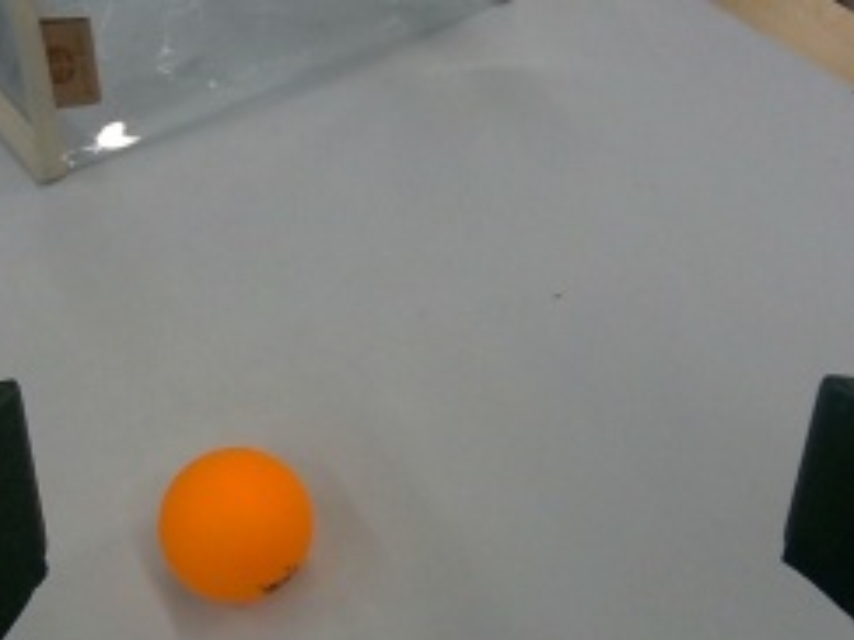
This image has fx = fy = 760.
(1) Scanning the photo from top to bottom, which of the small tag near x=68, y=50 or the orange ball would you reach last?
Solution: The orange ball.
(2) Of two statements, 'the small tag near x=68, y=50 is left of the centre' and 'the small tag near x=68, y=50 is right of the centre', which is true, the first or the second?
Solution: The first.
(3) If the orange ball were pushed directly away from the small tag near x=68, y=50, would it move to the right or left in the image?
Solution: Right.
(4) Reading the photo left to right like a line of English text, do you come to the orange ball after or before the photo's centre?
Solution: Before.
